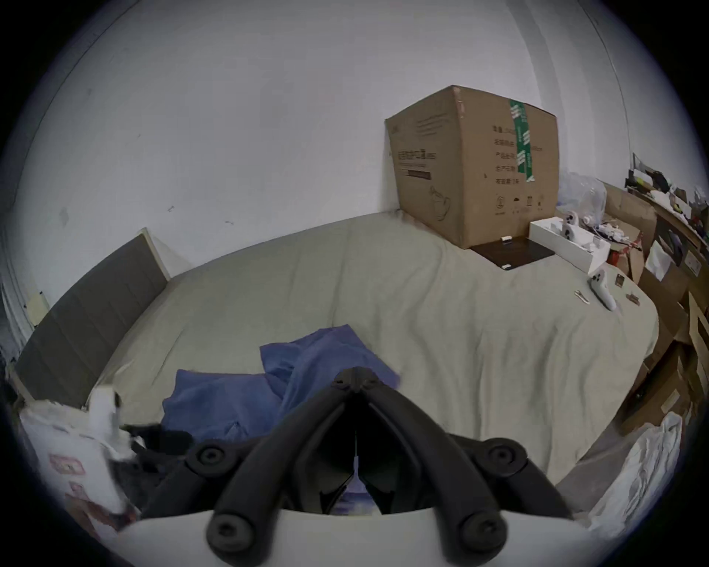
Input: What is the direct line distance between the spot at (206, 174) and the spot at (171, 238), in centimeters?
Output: Best guess: 46.2 cm.
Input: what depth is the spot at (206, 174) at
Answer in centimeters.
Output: The depth is 81.5 cm.
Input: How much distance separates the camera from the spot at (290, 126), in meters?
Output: It's about 0.789 m away.
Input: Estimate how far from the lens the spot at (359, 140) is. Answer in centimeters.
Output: I'd estimate 88.5 cm.
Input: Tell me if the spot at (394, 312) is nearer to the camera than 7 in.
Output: no
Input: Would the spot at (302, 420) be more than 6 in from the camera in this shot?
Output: no
